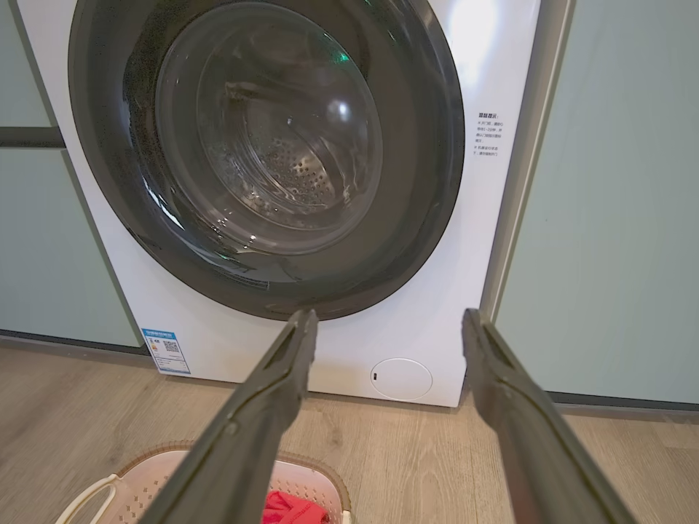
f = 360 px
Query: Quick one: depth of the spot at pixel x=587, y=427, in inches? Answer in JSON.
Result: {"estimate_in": 25}
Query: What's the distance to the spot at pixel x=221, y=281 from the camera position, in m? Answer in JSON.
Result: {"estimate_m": 0.56}
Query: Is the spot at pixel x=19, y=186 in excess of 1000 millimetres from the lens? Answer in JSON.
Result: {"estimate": false}
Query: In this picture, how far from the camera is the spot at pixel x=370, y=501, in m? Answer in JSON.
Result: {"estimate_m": 0.55}
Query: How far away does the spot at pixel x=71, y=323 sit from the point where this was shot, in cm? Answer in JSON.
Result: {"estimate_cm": 75}
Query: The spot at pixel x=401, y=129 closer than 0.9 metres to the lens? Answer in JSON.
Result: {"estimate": true}
